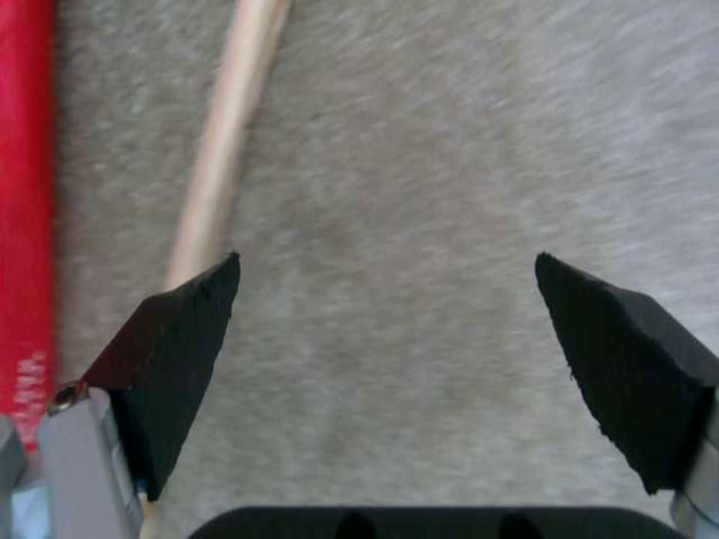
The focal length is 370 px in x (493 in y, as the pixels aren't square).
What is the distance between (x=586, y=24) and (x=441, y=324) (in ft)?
0.400

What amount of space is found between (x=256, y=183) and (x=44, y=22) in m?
0.092

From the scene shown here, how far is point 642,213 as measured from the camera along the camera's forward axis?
0.180 metres

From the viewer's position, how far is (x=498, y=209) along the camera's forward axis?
17.1cm

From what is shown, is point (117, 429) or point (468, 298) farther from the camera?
point (468, 298)

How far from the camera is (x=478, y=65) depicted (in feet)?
0.528

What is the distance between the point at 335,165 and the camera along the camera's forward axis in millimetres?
161

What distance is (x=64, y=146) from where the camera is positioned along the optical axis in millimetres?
151

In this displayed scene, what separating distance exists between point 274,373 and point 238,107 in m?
0.092

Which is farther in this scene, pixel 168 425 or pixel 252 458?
pixel 252 458

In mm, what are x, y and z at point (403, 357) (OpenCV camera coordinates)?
(21, 33, 180)

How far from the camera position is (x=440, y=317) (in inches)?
6.98

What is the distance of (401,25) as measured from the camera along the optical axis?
0.509 ft

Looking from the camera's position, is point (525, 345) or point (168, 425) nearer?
point (168, 425)

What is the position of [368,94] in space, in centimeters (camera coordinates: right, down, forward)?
(0.3, -5.6, 15.7)

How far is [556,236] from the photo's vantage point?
178 mm

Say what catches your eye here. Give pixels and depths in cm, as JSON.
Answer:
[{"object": "wooden stick", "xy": [217, 157], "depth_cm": 15.7}]

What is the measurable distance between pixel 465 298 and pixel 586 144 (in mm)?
80
